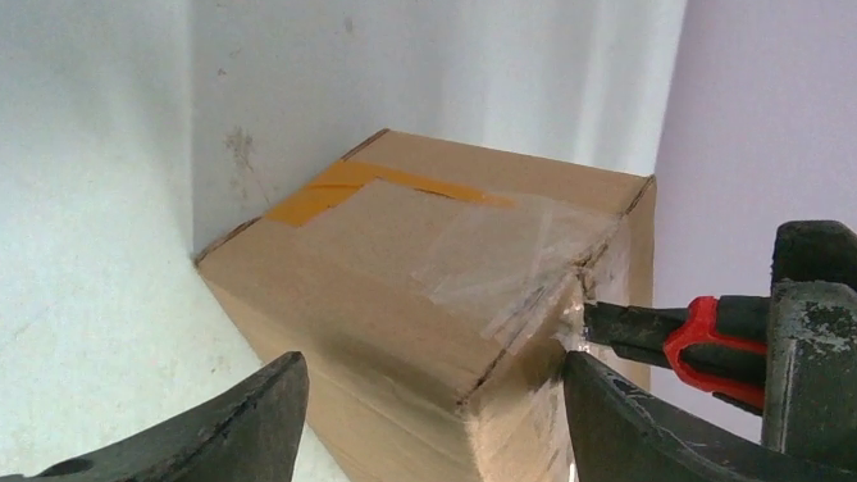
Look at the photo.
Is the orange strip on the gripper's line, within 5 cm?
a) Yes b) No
a
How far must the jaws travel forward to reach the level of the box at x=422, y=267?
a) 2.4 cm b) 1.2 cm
a
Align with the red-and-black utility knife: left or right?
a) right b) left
a
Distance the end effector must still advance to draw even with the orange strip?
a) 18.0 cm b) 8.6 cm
b
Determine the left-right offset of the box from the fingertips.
Left by 0.3 cm.
